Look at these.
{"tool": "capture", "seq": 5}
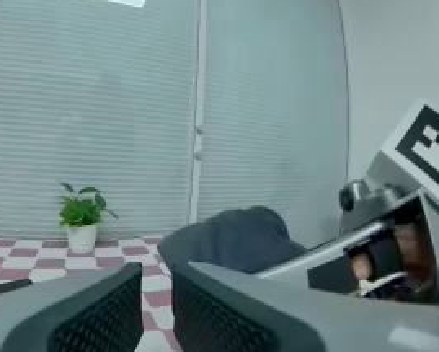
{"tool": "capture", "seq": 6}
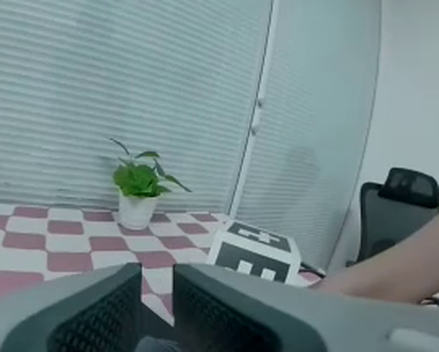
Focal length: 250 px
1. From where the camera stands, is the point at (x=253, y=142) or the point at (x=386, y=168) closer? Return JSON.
{"estimate": "point at (x=253, y=142)"}
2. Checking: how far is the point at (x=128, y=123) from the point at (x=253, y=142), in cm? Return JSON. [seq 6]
{"estimate_cm": 49.6}
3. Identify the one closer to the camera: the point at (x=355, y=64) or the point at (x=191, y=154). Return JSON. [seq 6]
{"estimate": "point at (x=191, y=154)"}
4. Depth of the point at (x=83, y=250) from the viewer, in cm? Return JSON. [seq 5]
{"estimate_cm": 68.1}
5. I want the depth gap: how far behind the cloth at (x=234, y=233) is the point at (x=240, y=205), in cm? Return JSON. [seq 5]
{"estimate_cm": 98.4}
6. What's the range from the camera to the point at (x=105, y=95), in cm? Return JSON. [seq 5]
{"estimate_cm": 79.0}
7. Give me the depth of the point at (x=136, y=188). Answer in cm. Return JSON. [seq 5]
{"estimate_cm": 89.5}
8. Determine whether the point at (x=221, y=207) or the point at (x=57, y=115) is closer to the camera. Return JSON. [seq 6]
{"estimate": "point at (x=57, y=115)"}
